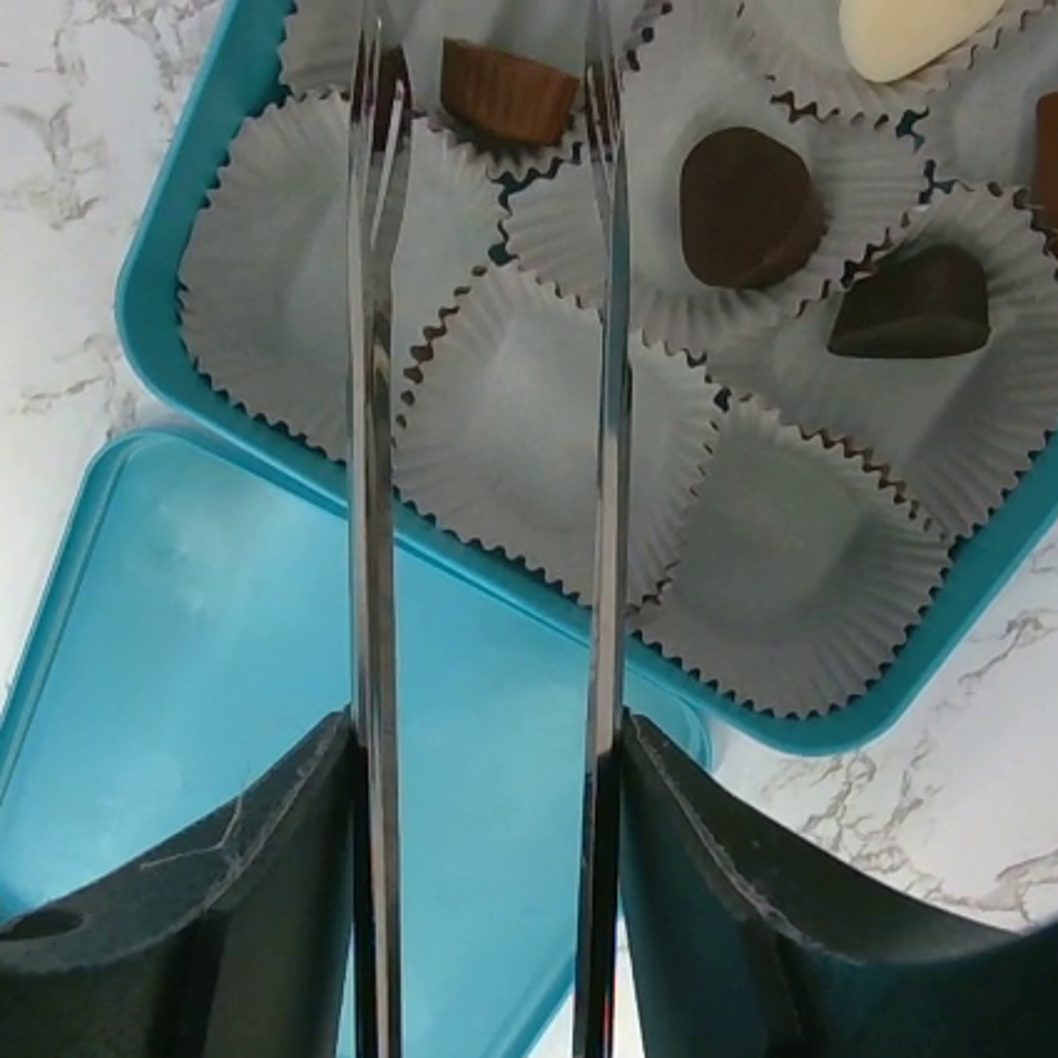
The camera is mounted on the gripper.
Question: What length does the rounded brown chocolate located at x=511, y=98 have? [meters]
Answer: About 0.029 m

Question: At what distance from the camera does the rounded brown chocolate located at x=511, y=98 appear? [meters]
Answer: About 0.203 m

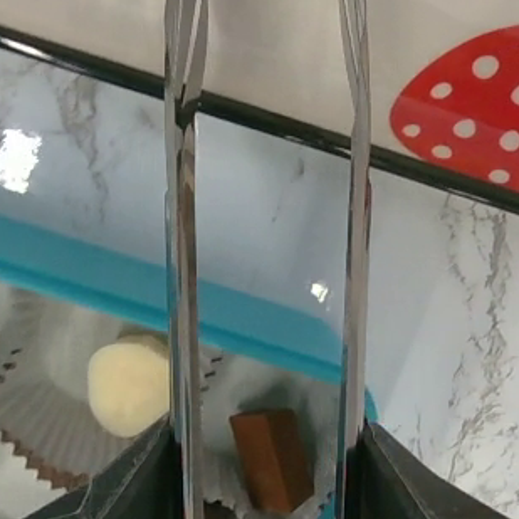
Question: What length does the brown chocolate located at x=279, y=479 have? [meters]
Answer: About 0.036 m

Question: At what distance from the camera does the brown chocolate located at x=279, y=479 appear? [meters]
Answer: About 0.224 m

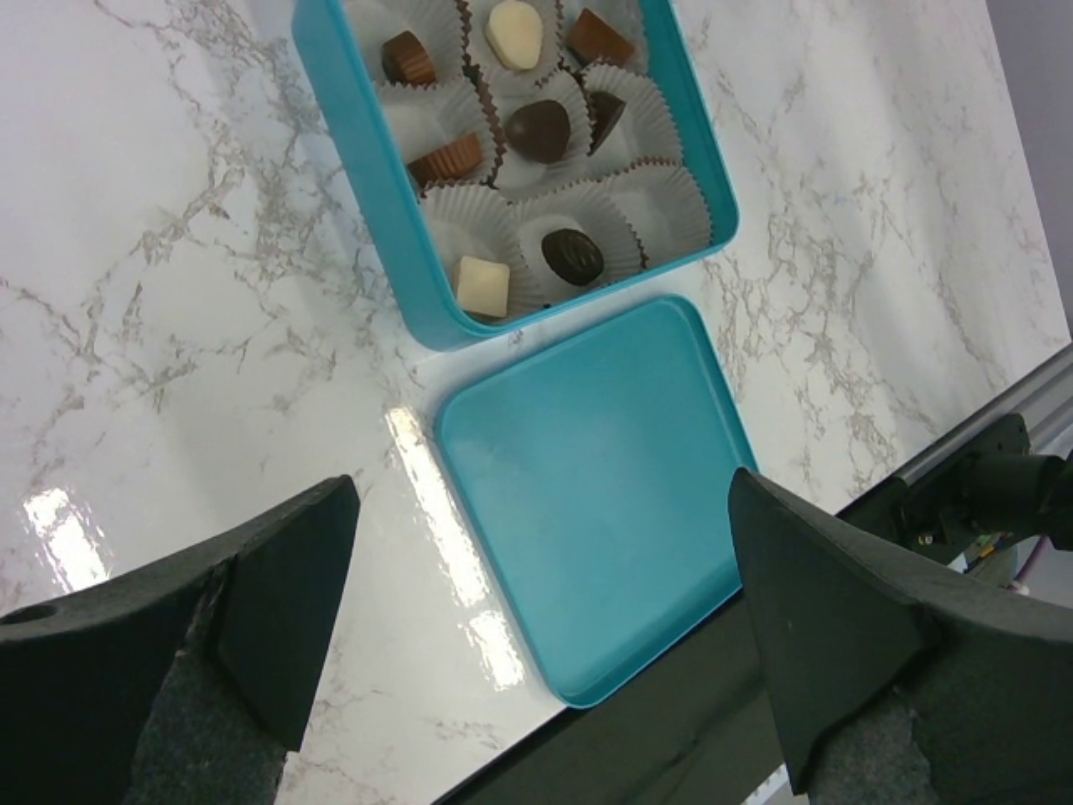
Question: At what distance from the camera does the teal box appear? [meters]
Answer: About 0.296 m

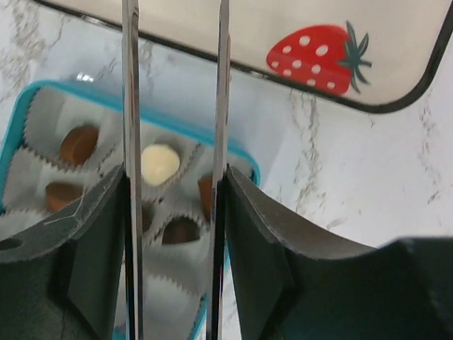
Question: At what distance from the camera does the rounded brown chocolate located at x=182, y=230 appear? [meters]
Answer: About 0.301 m

